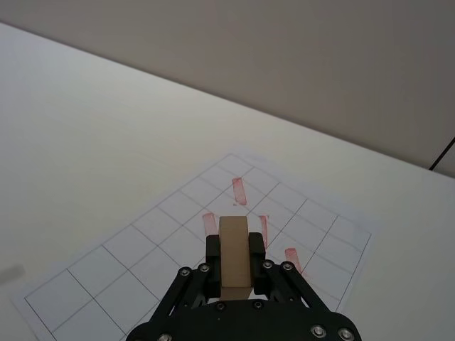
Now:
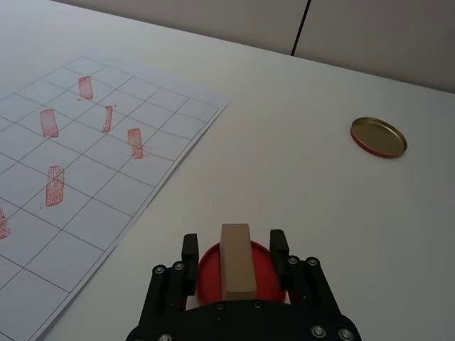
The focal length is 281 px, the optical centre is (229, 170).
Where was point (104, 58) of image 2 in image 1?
[252, 158]
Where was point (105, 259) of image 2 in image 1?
out of view
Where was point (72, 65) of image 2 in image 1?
[225, 163]
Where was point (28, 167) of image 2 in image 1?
hidden
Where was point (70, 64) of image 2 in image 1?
[223, 162]
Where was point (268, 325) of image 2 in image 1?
on the gripper
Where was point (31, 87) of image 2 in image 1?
[192, 184]
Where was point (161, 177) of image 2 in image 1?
hidden
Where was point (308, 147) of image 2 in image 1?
out of view
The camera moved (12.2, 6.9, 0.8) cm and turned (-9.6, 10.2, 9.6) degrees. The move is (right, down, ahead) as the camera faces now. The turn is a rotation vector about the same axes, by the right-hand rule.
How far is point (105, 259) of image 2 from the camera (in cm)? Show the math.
Same point in image 1: out of view, so can't triangulate
Estimated depth ≈ 22.2 cm
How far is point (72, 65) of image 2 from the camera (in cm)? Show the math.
Same point in image 1: (225, 163)
Lens distortion: small
Without the rotation = (225, 163) rotated by (9.6, -10.2, -9.6) degrees = (169, 120)
Shift in x = 169 − 72 = 97 px
Pixels from centre = 169 − 229 = -60 px
Depth = (focal length × move right − pixels from centre × move ahead) / shift = (281 × 12.2 − (-60) × 0.8) / 97 = (3428.2 − (-48)) / 97 = 3476.2 / 97 = 35.8 cm
